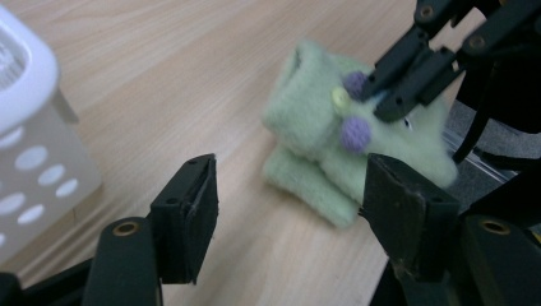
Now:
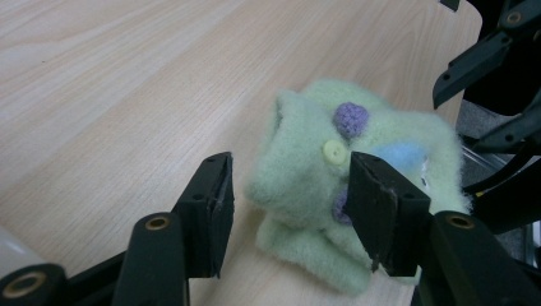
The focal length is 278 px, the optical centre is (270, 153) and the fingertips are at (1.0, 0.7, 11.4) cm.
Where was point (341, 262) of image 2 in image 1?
[331, 193]
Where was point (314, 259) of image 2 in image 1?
[308, 188]
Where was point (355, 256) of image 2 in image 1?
[343, 189]
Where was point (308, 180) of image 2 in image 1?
[316, 115]
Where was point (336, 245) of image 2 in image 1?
[328, 176]
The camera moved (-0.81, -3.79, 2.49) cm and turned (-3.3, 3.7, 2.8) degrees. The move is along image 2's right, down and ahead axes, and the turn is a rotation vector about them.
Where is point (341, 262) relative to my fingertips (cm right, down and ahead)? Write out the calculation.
In image 1: (331, 193)
Lens distortion: small
Corrected for the turn = (331, 193) rotated by (3.3, -3.7, -2.8) degrees = (314, 174)
Shift in y = 174 - 262 = -88 px
Pixels from centre = 174 - 153 = 21 px
Depth = (focal length * move down - pixels from centre * move ahead) / shift = (278 * (-3.79) - 21 * 2.49) / (-88) = (-1053.62 - 52.29) / (-88) = -1105.91 / (-88) = 12.6 cm
Right of the camera = (x - centre x) * depth / focal length = (341 - 270) * 12.6 / 278 = 3.2 cm
Down from the camera = (y - centre y) * depth / focal length = (262 - 153) * 12.6 / 278 = 4.9 cm
From the fingertips = (right, down, depth) - fingertips = (3.2, 4.9, 12.6) - (1.0, 0.7, 11.4) = (2.2, 4.2, 1.2) cm
Is that point where the fingertips would close? no
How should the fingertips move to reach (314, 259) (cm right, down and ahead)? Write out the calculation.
In image 1: (308, 188)
Lens distortion: small
Corrected for the turn = (308, 188) rotated by (3.3, -3.7, -2.8) degrees = (291, 170)
Shift in y = 170 - 259 = -89 px
Pixels from centre = 170 - 153 = 17 px
Depth = (focal length * move down - pixels from centre * move ahead) / shift = (278 * (-3.79) - 17 * 2.49) / (-89) = (-1053.62 - 42.33) / (-89) = -1095.95 / (-89) = 12.3 cm
Right of the camera = (x - centre x) * depth / focal length = (314 - 270) * 12.3 / 278 = 1.9 cm
Down from the camera = (y - centre y) * depth / focal length = (259 - 153) * 12.3 / 278 = 4.7 cm
From the fingertips = (right, down, depth) - fingertips = (1.9, 4.7, 12.3) - (1.0, 0.7, 11.4) = (0.9, 4.0, 0.9) cm
Is that point where the fingertips would close? no
